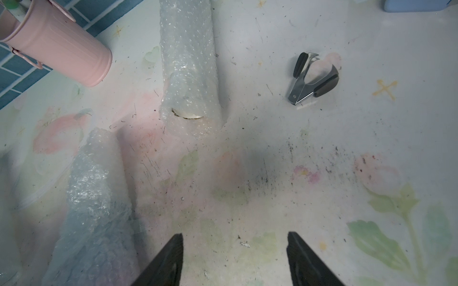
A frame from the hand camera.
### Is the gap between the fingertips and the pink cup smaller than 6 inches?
Nope.

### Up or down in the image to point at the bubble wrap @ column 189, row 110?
Up.

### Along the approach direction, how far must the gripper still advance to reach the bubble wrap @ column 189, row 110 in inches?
~4.7 inches.

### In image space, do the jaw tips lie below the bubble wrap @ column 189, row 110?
Yep.

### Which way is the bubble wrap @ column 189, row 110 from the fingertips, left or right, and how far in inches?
1.9 inches to the left.

